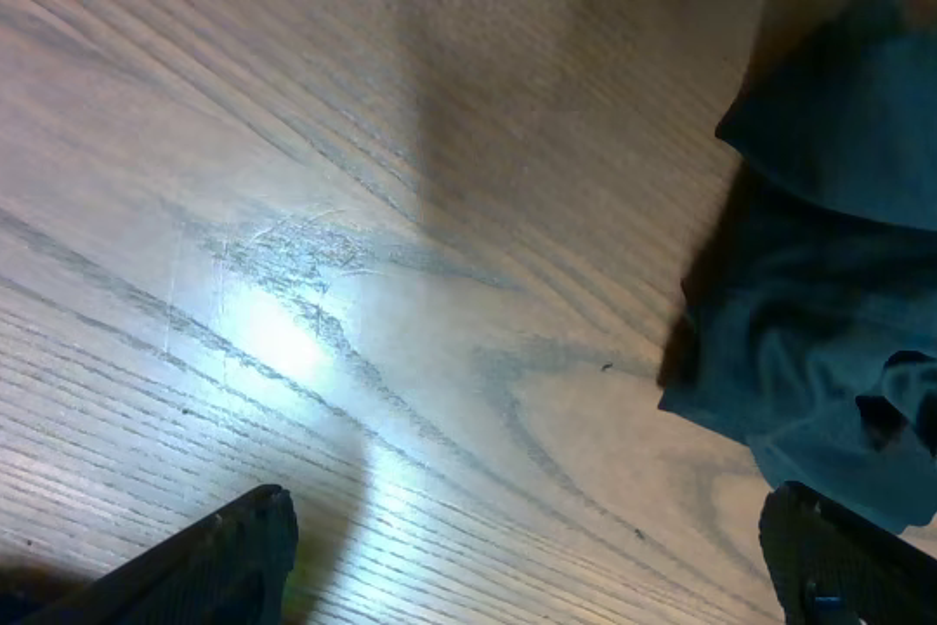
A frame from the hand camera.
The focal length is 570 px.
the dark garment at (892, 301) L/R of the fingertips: right
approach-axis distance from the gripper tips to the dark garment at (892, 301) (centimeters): 9.2
